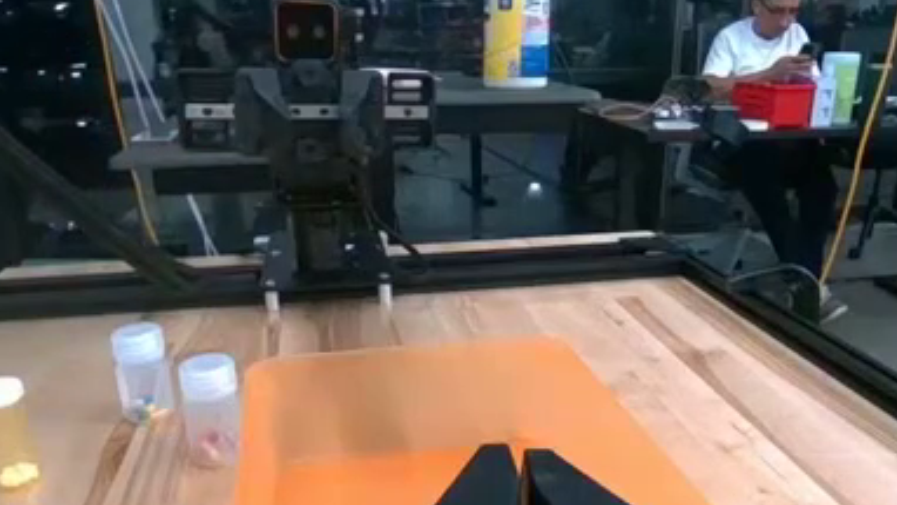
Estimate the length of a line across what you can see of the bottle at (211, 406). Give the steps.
Physical span ≈ 6.7 cm
Endpoints: (205, 356), (219, 466)
Span in the image = √((219 − 205)² + (466 − 356)²) = 111 px
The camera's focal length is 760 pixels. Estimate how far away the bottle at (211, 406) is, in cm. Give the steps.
Depth = focal length × physical span / span in the image = 760 × 6.7 / 111 = 45.9 cm
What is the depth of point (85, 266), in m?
0.792
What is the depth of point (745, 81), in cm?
241.3
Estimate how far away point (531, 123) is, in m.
1.285
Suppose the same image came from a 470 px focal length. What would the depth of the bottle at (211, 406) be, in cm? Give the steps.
Depth = focal length × physical span / span in the image = 470 × 6.7 / 111 = 28.4 cm
